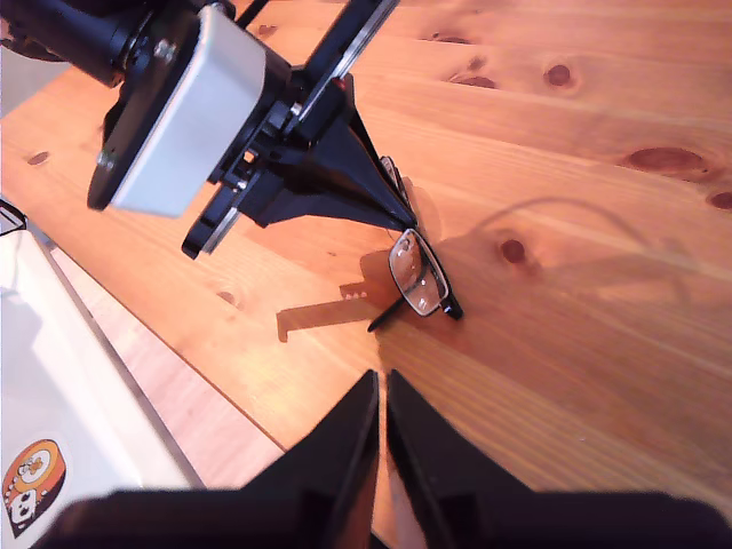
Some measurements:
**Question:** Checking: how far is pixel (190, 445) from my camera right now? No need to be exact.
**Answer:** around 0.27m

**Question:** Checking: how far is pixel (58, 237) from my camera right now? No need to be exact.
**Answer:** around 0.46m

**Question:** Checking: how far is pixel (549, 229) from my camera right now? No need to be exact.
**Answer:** around 0.28m

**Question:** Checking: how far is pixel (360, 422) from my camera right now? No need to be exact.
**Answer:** around 0.10m

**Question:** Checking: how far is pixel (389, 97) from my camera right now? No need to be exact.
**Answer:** around 0.41m

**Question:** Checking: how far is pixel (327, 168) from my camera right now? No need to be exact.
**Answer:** around 0.25m

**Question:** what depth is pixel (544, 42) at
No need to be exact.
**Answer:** around 0.39m

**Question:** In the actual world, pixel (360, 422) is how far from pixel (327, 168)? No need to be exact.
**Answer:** around 0.18m

